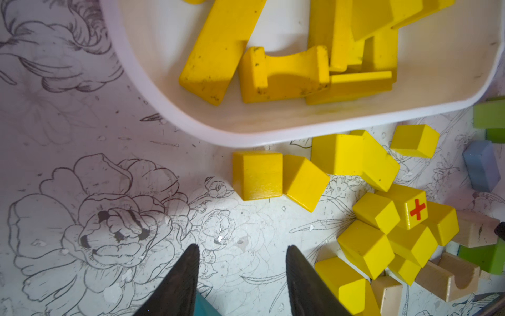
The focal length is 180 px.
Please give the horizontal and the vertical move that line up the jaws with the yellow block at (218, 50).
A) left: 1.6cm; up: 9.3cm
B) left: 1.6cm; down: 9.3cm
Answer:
A
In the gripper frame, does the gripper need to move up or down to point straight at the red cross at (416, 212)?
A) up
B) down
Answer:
B
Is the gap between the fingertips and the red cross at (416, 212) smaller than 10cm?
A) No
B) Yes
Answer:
A
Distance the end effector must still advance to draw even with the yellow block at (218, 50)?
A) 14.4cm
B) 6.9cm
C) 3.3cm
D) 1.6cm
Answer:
B
